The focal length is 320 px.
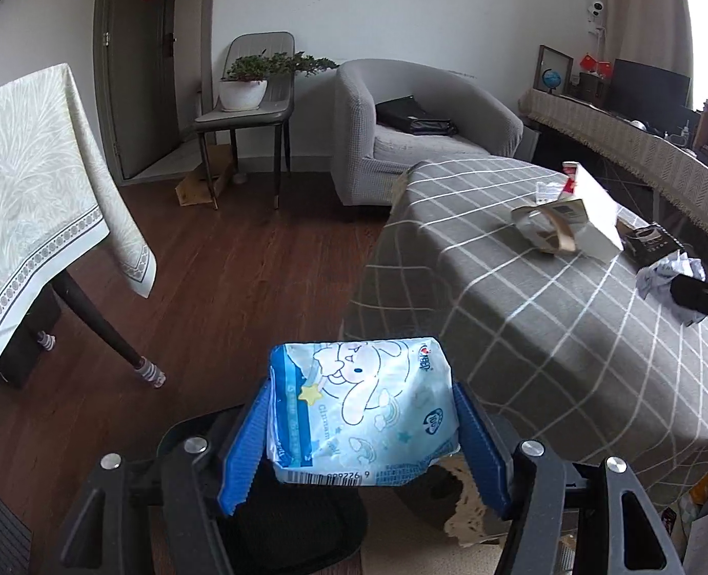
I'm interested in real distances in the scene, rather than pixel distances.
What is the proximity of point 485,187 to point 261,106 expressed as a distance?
1.272 meters

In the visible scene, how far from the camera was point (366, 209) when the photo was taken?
136.2cm

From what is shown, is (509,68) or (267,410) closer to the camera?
(267,410)

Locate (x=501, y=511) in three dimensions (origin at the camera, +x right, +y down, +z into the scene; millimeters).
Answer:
(36, 55, 57)

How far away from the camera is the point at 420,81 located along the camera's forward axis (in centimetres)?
128.8

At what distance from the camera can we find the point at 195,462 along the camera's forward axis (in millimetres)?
63

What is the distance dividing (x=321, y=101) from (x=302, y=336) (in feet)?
4.112

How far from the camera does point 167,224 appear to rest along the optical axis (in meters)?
1.244

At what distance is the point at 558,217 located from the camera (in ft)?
0.693

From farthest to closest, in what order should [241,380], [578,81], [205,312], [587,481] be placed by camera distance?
[578,81] > [205,312] > [241,380] > [587,481]

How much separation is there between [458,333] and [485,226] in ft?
0.363

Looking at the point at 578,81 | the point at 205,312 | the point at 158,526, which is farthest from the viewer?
the point at 578,81

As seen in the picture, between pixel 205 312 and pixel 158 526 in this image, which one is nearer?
pixel 158 526

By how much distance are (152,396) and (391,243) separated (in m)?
0.709

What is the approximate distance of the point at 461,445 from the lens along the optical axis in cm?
9.9

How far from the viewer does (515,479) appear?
0.063m

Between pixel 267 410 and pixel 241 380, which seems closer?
pixel 267 410

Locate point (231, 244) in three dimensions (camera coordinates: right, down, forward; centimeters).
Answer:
(-46.2, -16.7, 112.8)

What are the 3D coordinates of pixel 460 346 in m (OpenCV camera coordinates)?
(0.065, 0.036, 0.183)

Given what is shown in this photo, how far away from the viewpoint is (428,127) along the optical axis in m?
1.150

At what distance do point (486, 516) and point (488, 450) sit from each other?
16.3 cm

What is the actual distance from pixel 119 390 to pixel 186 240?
0.698m

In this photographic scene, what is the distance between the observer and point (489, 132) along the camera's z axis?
3.592 ft
